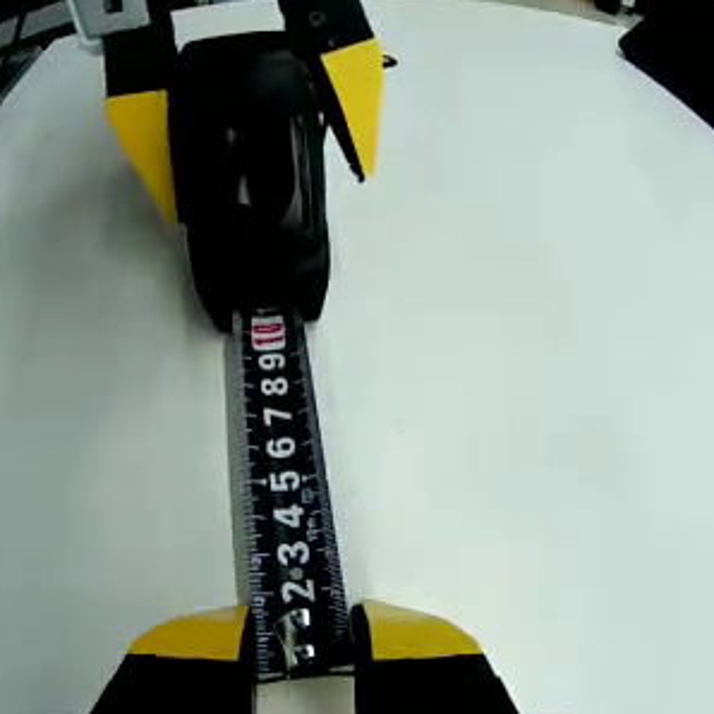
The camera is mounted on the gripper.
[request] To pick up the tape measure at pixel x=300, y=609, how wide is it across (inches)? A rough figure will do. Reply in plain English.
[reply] I'd say 1 inch.
